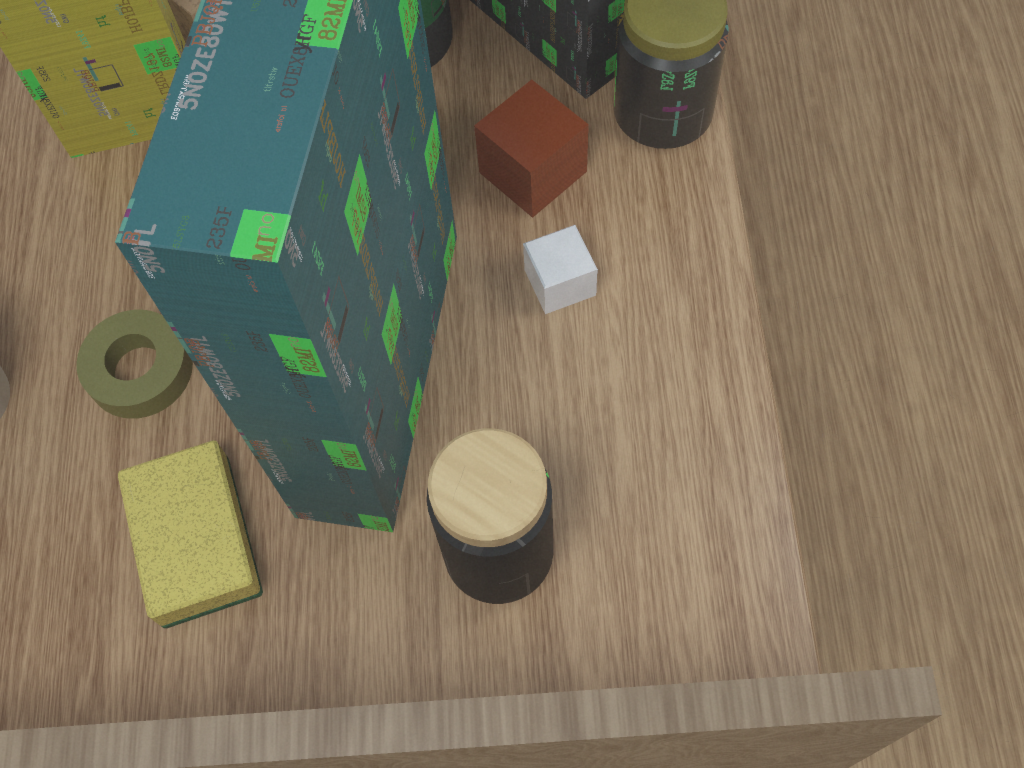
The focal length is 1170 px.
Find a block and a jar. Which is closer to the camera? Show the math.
Block: pixel (560, 269), depth ~ 71.6 cm
Jar: pixel (492, 514), depth ~ 56.4 cm
Compare the depths: 56.4 < 71.6
Answer: jar
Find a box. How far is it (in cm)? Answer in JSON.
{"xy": [303, 238], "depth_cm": 43.4}
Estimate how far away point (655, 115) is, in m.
0.756
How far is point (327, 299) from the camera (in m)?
0.478
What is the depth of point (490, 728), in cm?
48.8
